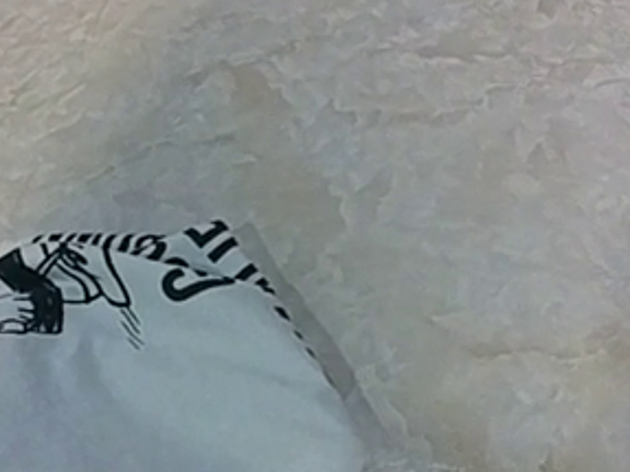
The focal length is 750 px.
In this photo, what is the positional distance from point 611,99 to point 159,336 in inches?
9.50

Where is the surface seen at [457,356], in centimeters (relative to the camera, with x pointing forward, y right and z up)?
(28.6, 5.6, -4.6)

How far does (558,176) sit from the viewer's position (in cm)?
32.6

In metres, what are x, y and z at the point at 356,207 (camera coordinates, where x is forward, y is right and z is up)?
(0.340, 0.019, 0.013)

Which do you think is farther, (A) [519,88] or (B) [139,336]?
(A) [519,88]

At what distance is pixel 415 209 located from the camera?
0.332 metres

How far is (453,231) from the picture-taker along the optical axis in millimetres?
321

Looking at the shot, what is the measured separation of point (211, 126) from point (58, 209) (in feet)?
0.305

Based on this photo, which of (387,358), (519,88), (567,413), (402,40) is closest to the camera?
(567,413)

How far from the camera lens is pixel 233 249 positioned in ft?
1.015

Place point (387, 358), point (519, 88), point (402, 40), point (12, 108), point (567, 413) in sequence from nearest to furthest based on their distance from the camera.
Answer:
point (567, 413), point (387, 358), point (519, 88), point (402, 40), point (12, 108)

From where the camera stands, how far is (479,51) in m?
0.385

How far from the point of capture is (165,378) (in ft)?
0.870

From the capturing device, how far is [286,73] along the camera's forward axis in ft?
1.332

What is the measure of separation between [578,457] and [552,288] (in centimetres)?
7.2

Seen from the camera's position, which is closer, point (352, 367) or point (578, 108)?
point (352, 367)

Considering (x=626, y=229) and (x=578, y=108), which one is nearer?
(x=626, y=229)

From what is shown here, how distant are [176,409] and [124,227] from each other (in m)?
0.133

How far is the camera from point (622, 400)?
26.0cm

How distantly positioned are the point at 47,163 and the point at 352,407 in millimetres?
234

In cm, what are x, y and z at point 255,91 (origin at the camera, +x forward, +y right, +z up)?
(40.2, -3.2, 7.9)

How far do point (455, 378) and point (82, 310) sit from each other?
0.149 m

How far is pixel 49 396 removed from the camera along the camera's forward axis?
0.250 m
